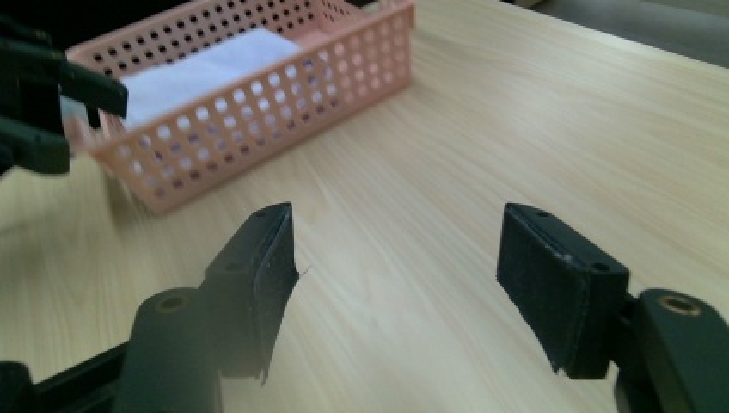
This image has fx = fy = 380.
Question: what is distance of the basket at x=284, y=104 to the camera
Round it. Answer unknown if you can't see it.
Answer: approx. 31 cm

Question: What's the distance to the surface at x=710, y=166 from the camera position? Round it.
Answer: approx. 26 cm

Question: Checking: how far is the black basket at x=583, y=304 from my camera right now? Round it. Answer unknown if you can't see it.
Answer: unknown

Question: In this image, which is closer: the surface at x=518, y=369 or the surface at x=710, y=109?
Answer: the surface at x=518, y=369

